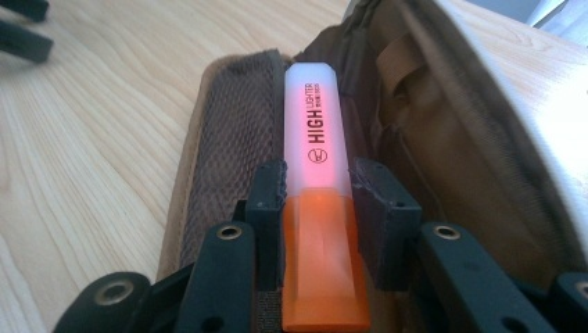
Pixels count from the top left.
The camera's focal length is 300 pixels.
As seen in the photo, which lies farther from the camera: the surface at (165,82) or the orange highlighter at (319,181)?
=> surface at (165,82)
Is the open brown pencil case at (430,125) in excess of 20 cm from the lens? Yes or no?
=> no
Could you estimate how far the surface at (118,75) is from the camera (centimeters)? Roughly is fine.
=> 26
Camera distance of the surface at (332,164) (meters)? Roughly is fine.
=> 0.10
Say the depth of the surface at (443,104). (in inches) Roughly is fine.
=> 5
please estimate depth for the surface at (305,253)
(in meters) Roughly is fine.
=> 0.08
